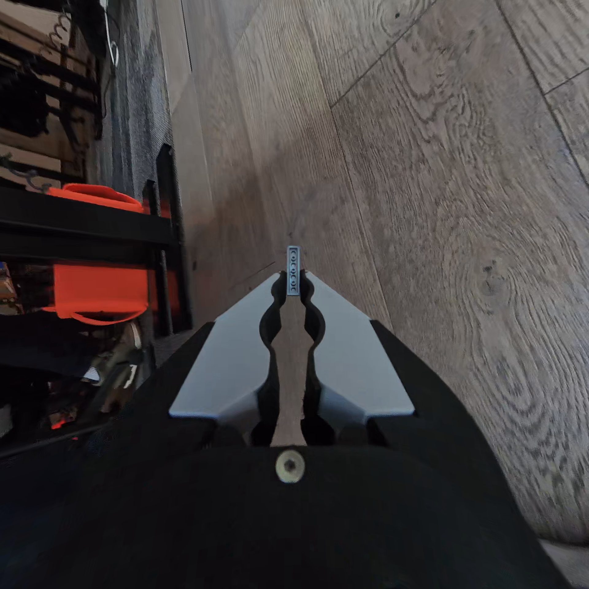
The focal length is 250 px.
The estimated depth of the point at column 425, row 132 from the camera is 24.9 cm.
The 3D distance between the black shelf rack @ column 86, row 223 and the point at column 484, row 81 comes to 73.2 cm.
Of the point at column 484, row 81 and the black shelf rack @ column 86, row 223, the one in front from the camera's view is the point at column 484, row 81.
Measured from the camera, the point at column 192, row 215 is 65.4 cm away.
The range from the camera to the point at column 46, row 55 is 255.8 cm.
